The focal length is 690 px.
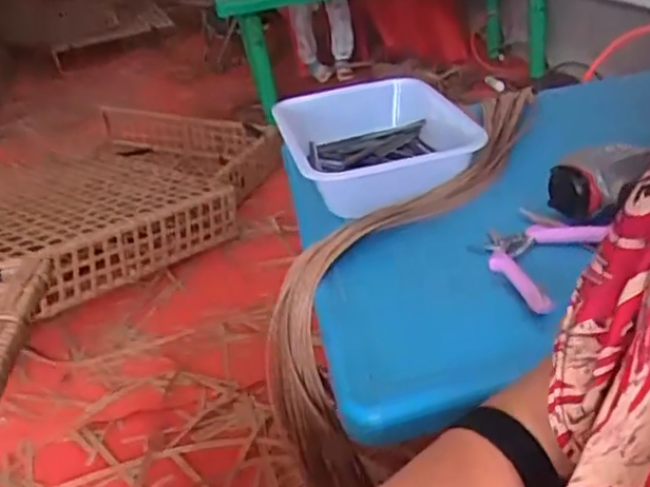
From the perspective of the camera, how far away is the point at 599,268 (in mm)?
310

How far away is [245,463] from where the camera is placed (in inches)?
46.46

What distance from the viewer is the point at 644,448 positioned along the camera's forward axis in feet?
0.760

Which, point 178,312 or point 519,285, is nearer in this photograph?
point 519,285

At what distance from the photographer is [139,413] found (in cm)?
133.9

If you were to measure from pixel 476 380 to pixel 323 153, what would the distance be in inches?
22.38

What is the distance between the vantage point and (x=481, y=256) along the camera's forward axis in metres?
0.686

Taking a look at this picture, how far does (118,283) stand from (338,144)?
81.7 centimetres

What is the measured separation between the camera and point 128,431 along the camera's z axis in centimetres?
129.6

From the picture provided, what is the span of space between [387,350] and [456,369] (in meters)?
0.060

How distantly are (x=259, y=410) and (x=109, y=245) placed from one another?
0.568 metres

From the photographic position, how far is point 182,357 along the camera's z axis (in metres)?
1.505

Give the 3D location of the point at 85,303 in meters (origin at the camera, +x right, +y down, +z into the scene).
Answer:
(-0.542, 0.136, 1.619)

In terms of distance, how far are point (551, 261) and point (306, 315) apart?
24.5cm

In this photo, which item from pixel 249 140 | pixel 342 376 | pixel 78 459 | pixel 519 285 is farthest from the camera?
pixel 249 140

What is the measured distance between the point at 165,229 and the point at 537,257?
4.160ft

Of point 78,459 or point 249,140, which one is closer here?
point 78,459

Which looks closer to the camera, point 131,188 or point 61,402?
point 61,402

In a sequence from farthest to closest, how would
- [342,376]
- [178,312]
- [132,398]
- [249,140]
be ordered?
[249,140], [178,312], [132,398], [342,376]

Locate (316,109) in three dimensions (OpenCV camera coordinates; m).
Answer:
(-0.013, -0.208, 1.068)

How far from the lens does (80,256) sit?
152.3cm

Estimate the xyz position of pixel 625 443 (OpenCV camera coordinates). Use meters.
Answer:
(0.108, 0.072, 0.240)

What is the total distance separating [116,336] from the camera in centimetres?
158.9
